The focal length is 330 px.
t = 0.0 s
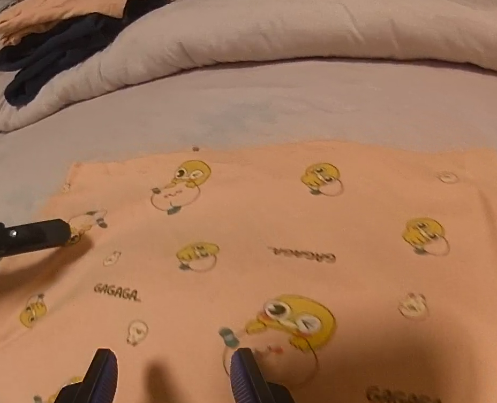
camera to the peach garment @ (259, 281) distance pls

about 0.133 meters

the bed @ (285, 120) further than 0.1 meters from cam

yep

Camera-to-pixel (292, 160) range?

about 0.189 meters

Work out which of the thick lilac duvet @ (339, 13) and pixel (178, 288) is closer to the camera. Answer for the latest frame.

pixel (178, 288)

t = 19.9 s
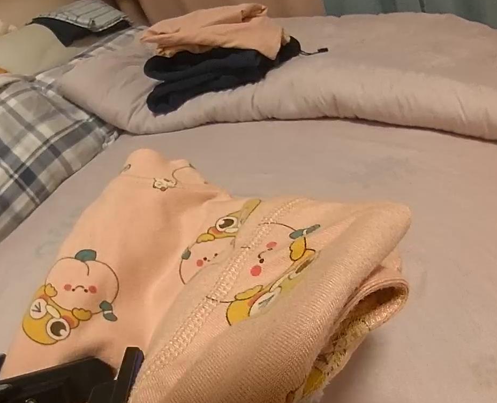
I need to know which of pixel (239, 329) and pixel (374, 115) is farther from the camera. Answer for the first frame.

pixel (374, 115)

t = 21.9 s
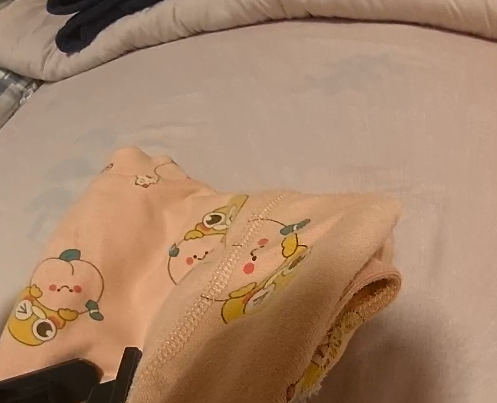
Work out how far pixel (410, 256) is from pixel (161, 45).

about 0.385 meters

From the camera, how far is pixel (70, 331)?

about 0.126 meters

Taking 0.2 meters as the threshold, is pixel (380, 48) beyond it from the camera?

yep

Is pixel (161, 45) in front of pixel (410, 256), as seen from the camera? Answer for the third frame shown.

nope

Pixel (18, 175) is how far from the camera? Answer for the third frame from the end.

about 0.315 meters

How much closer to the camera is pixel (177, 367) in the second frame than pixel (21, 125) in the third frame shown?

0.299 meters

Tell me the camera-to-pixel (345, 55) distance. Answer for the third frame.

about 0.249 meters

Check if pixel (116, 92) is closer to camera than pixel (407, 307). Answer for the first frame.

nope

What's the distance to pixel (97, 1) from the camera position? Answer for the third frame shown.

about 0.358 meters

